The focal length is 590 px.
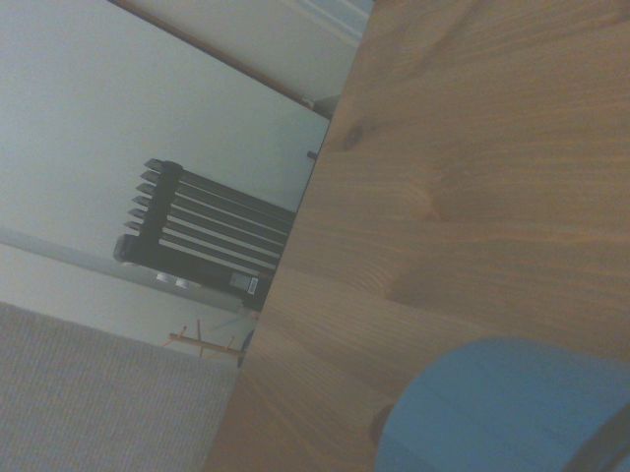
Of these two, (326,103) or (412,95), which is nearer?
(412,95)

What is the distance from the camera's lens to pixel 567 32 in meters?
0.27

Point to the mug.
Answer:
[502,403]

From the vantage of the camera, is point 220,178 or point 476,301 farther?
point 220,178

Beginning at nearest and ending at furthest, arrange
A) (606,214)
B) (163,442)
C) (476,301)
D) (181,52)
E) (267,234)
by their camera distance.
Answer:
(606,214)
(476,301)
(163,442)
(267,234)
(181,52)

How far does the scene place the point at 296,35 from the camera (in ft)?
5.96

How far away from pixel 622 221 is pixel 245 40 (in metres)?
1.90

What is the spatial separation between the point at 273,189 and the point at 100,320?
0.74 m

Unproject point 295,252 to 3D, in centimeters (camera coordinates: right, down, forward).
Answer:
(-1.2, 0.7, 43.3)

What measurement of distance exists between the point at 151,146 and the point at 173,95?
0.19 metres

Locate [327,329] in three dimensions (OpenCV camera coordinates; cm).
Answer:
(0.9, 5.3, 36.0)

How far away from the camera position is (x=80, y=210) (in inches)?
75.56

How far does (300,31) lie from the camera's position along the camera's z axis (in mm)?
1792

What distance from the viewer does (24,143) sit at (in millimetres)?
1860

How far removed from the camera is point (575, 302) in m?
0.22

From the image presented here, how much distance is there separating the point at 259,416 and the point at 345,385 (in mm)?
95

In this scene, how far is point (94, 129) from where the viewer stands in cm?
193.1

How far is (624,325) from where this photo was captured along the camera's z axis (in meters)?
0.20
